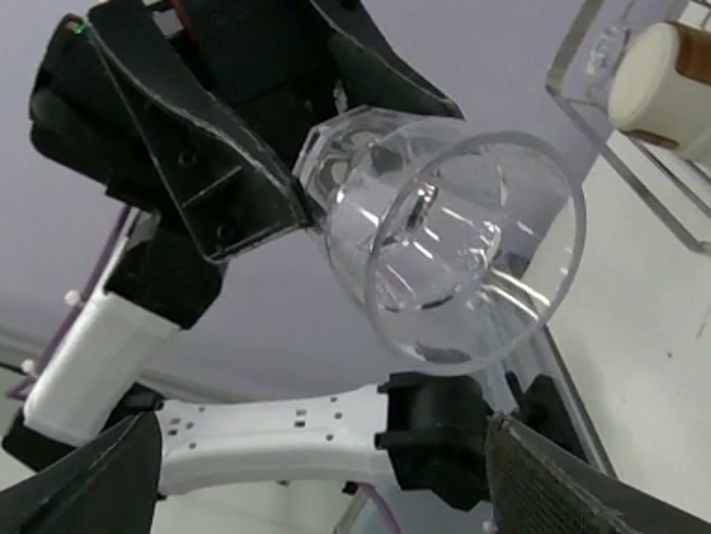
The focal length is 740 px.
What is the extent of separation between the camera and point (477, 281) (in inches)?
6.79

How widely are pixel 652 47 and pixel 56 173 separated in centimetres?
55.9

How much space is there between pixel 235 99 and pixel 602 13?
15.61 inches

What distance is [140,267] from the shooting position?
456 mm

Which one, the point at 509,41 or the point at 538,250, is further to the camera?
the point at 509,41

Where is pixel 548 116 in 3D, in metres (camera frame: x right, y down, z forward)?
(0.188, -0.146, 0.733)

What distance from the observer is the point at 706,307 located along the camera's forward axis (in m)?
0.492

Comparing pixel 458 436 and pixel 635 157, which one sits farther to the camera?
pixel 635 157

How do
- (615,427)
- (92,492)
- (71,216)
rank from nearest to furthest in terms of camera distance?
(92,492) < (615,427) < (71,216)

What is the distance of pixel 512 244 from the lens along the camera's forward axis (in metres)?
0.172

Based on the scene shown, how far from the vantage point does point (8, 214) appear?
2.478 ft

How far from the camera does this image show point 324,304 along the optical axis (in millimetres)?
835

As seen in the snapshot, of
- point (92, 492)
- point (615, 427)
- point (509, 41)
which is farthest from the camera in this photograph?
point (509, 41)

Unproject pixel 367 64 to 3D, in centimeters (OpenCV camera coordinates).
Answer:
(0.4, -6.7, 24.9)

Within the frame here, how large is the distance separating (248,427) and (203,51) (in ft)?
1.106

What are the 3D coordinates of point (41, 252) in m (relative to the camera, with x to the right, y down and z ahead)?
(-0.338, -0.016, 0.777)

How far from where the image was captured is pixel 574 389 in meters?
0.610

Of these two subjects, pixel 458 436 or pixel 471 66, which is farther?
pixel 471 66

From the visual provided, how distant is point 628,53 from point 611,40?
2.82 inches

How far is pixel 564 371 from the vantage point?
0.631 m

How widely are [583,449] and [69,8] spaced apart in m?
0.577

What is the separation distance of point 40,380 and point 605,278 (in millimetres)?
452

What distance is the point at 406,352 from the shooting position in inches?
6.83
